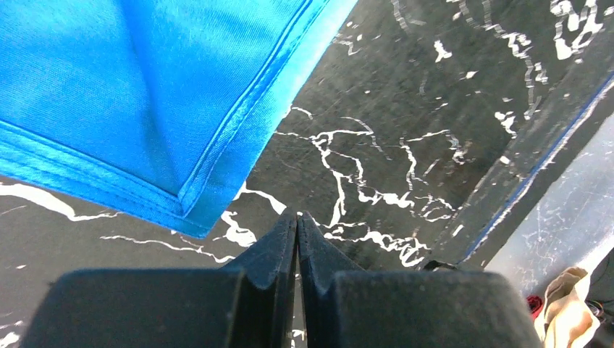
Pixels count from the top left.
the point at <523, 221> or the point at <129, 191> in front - The point at <129, 191>
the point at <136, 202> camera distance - 139 millimetres
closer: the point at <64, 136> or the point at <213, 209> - The point at <64, 136>
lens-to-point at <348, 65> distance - 161 millimetres
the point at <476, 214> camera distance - 297 millimetres
